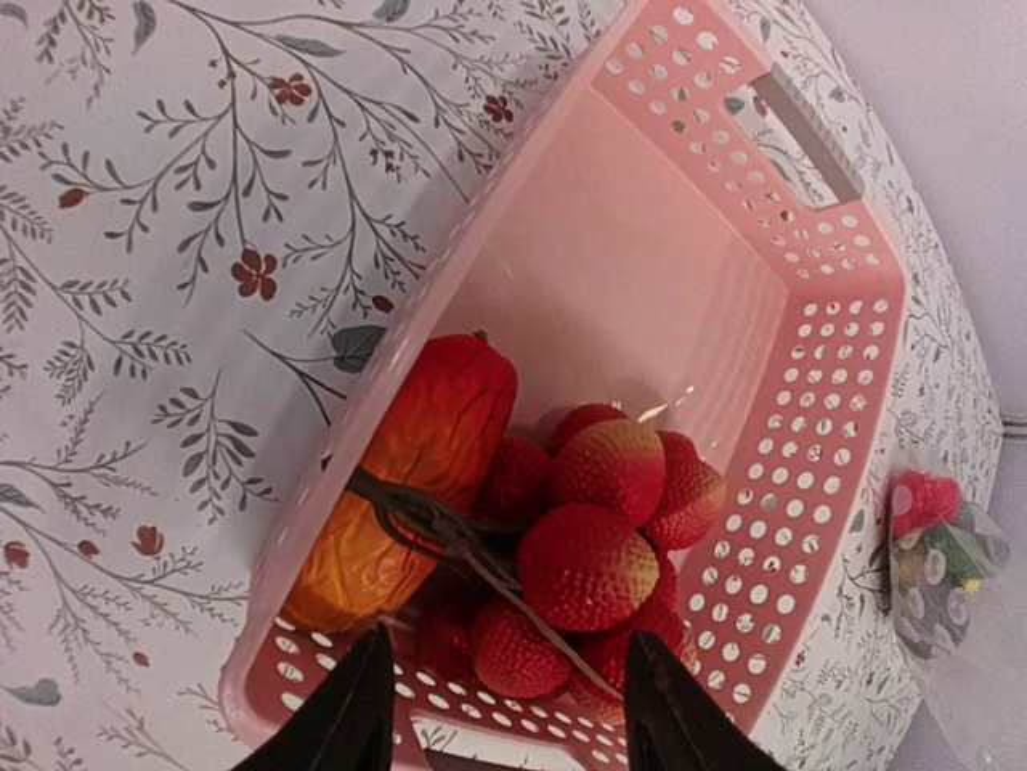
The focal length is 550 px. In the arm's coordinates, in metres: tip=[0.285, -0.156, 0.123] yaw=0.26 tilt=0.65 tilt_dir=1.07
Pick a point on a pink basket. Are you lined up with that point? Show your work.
Pink basket: at (636, 257)
Going straight down, the gripper lands at: (398, 550)
Error right in the image ≈ 0.127 m
Error up in the image ≈ 0.110 m
Image right, in the arm's axes = (cos(yaw), sin(yaw)) = (cos(0.26), sin(0.26)) = (0.966, 0.257)
Image up, in the arm's axes = (-sin(yaw), cos(yaw)) = (-0.257, 0.966)
Move = error right × image right + error up × image up = 0.127 × (0.966, 0.257) + 0.110 × (-0.257, 0.966) = (0.094, 0.139) m
Goal = tip + move = (0.285, -0.156) + (0.094, 0.139) = (0.379, -0.017) m
Length of the move = √(0.094² + 0.139²) = 0.168 m
Lined up (within 0.02 m)? 0.168 ≥ 0.02, so no
